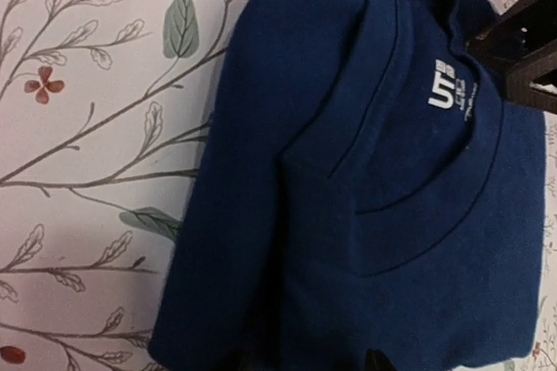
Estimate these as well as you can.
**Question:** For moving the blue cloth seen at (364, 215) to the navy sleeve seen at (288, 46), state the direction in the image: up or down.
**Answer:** Up

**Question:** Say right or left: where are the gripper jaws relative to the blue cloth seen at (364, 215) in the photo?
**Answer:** Left

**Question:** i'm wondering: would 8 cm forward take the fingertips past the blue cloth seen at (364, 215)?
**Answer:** Yep

